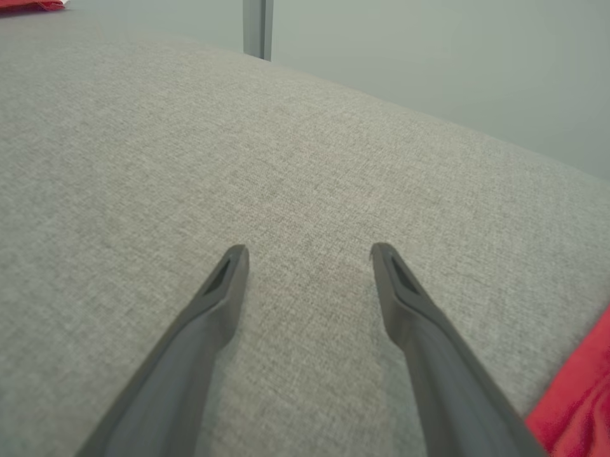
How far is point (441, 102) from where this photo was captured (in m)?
0.51

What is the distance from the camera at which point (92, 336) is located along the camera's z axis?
0.278 feet

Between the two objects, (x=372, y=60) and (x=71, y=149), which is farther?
(x=372, y=60)

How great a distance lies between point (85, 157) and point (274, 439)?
13.7 centimetres

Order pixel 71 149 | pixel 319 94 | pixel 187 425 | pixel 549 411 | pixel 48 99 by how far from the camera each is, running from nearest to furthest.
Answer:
pixel 187 425 → pixel 549 411 → pixel 71 149 → pixel 48 99 → pixel 319 94

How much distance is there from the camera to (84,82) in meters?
0.19

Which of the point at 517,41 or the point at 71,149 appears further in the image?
the point at 517,41

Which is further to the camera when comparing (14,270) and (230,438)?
(14,270)

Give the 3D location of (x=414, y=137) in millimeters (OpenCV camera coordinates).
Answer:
(67, -56, 193)

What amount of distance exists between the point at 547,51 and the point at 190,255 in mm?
527

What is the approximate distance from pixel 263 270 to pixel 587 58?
0.52 meters

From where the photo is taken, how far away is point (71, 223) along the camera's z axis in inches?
4.32

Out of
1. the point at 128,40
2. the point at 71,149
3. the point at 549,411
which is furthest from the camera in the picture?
the point at 128,40

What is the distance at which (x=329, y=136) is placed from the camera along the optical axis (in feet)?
0.58

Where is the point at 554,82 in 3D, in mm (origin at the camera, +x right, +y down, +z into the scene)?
(339, -199, 421)

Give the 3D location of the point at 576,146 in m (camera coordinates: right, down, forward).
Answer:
(0.391, -0.118, 0.448)

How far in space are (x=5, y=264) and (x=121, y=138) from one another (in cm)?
7.6

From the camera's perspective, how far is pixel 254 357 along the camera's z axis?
3.39 inches

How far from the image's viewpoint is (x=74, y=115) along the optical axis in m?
0.16

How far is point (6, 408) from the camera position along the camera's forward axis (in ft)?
0.24

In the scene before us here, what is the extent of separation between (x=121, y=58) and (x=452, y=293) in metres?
0.27

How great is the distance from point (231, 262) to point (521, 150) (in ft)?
0.68

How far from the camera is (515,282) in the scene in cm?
11.7
